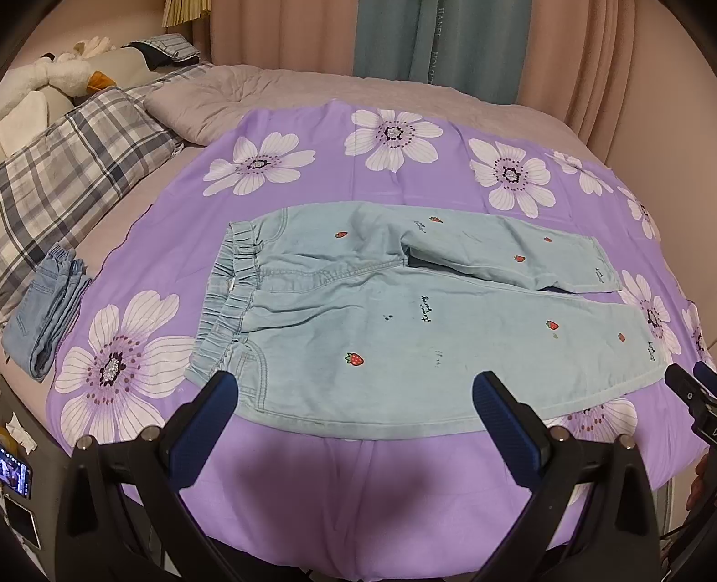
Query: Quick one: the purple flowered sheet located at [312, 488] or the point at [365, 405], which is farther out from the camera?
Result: I'd go with the point at [365, 405].
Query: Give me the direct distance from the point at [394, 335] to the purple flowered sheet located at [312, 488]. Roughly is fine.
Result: The distance is about 17 centimeters.
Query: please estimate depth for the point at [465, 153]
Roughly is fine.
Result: Approximately 56 centimeters.
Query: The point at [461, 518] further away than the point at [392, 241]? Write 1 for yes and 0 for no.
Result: 0
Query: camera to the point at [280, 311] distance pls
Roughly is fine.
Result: 30 centimeters, roughly.
